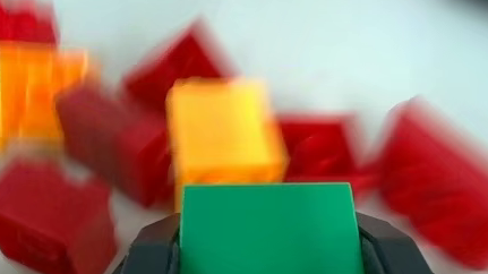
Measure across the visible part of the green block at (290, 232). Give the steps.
Real span: about 3.2 cm
Opposite edges: (180, 235), (357, 231)
Apparent span = sqrt((357 - 180)^2 + (235 - 231)^2) = 177 px
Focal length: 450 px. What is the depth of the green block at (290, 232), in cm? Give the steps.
Depth = focal length * real span / apparent span = 450 * 3.2 / 177 = 8.1 cm
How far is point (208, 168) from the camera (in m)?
0.141
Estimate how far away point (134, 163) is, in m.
0.156
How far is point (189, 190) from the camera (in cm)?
8.8
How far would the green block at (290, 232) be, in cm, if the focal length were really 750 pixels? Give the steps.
Depth = focal length * real span / apparent span = 750 * 3.2 / 177 = 13.6 cm
